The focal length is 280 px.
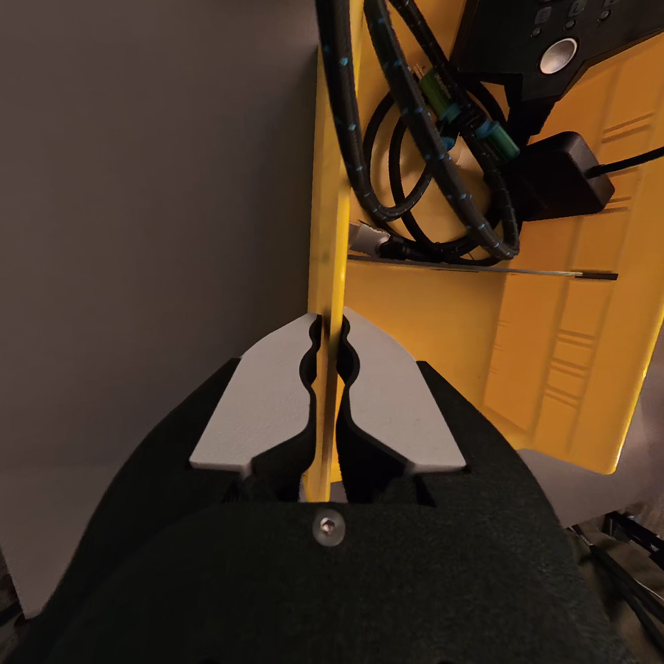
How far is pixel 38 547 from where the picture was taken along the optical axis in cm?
19.2

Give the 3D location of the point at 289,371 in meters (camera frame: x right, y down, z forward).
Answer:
(-0.014, 0.013, 0.090)

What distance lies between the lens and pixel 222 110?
0.168 meters

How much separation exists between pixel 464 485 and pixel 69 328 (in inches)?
8.70

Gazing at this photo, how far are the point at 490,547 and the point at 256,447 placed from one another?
5.0 cm

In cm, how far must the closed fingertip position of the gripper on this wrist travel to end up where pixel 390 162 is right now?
12.0

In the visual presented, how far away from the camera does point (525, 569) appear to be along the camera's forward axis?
0.148 ft

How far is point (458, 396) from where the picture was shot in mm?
82

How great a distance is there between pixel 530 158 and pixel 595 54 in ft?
0.157

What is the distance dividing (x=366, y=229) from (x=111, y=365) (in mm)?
188

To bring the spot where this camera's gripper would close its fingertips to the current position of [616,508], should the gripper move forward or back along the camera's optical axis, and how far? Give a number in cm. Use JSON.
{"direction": "forward", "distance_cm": 26.5}

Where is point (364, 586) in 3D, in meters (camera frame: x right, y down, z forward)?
(0.005, 0.039, 0.043)

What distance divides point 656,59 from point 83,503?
0.458m

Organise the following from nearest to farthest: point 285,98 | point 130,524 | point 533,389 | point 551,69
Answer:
point 130,524 < point 551,69 < point 285,98 < point 533,389

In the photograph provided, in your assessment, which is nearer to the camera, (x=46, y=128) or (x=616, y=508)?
(x=46, y=128)

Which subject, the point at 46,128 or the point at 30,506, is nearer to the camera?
the point at 46,128

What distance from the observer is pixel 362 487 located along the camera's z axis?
224 millimetres

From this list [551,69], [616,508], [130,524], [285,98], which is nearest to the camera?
[130,524]

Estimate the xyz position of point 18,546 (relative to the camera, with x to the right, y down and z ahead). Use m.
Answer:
(-0.212, 0.145, 0.188)

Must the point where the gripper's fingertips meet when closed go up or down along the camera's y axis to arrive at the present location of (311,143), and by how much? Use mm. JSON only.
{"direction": "up", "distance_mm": 117}

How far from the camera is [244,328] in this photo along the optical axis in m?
0.200

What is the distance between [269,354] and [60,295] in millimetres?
158

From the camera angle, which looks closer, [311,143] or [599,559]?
[311,143]

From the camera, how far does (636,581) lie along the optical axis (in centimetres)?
39.6

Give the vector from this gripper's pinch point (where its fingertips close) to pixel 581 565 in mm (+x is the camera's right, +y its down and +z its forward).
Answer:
(369, 352, 266)

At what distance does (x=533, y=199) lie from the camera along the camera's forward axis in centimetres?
20.2

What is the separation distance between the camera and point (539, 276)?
8.89 inches
